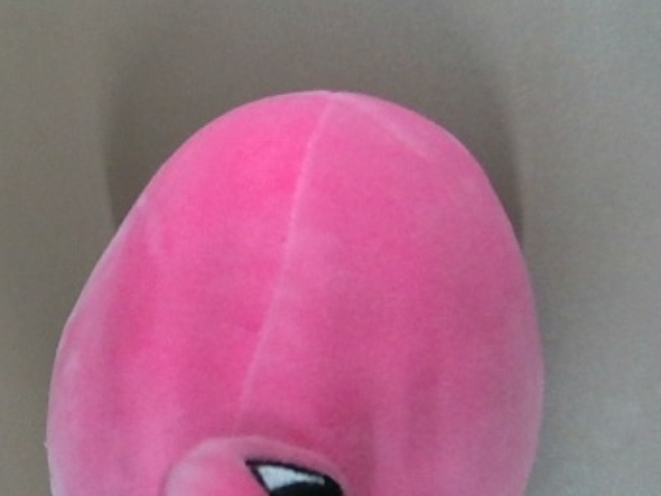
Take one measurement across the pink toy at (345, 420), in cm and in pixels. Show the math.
True size ≈ 12.2 cm
Edge pixels: (49, 420), (538, 420)
Size in pixels = 538 - 49 = 489 px
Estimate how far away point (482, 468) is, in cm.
17.0
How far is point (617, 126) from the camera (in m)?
0.227
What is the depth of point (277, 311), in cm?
15.6
